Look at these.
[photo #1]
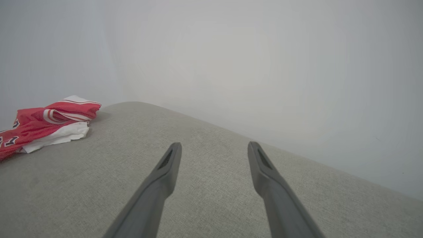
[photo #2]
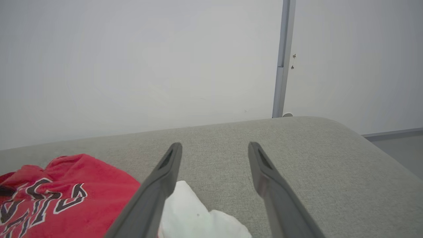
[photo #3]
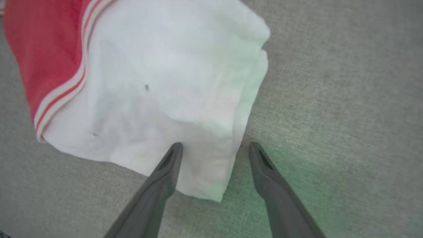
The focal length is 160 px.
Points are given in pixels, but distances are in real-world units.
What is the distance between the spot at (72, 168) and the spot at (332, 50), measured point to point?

Approximately 218 millimetres.

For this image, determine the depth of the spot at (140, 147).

Approximately 111 millimetres.

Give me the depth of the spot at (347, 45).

Approximately 122 millimetres.

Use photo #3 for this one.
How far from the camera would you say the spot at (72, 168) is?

Approximately 123 millimetres.

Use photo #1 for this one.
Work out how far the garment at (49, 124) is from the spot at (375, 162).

Approximately 745 millimetres.

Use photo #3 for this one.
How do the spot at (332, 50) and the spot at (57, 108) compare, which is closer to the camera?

The spot at (57, 108).

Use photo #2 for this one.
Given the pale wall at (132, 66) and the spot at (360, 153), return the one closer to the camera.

The spot at (360, 153).

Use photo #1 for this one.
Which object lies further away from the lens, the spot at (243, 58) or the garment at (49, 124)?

The spot at (243, 58).

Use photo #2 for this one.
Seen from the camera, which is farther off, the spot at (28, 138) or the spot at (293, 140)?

The spot at (28, 138).

